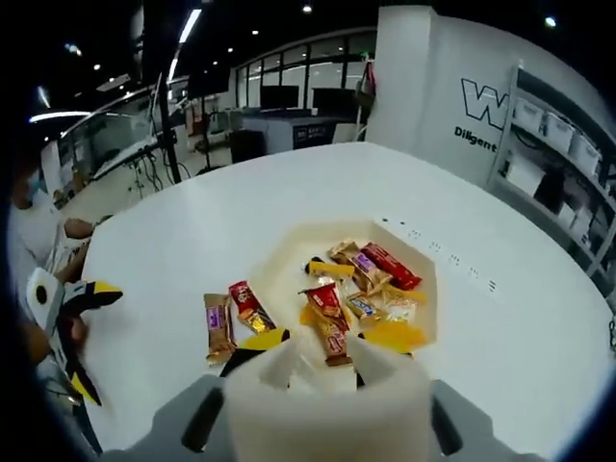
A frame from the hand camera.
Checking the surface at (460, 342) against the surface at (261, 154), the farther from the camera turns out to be the surface at (261, 154).
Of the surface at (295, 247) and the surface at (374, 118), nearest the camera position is the surface at (295, 247).
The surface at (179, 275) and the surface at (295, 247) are 173 mm apart.
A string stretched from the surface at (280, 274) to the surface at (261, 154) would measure 2427 mm.
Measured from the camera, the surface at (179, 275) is 233 mm away.
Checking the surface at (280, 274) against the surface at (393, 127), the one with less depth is the surface at (280, 274).
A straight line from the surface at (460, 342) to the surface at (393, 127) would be 2422 mm long.
